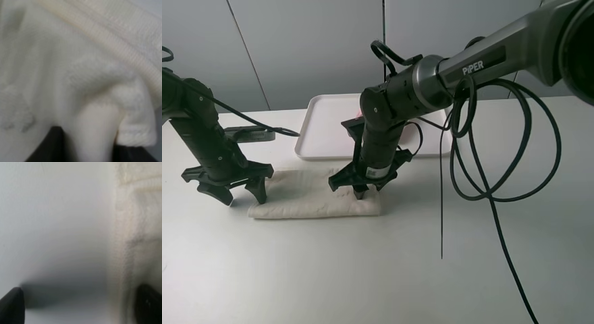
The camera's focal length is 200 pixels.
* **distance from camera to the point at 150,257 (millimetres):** 114
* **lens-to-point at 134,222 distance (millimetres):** 105
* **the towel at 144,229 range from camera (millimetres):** 106
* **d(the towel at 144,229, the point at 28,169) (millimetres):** 65
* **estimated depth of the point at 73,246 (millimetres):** 114
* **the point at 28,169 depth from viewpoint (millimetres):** 99
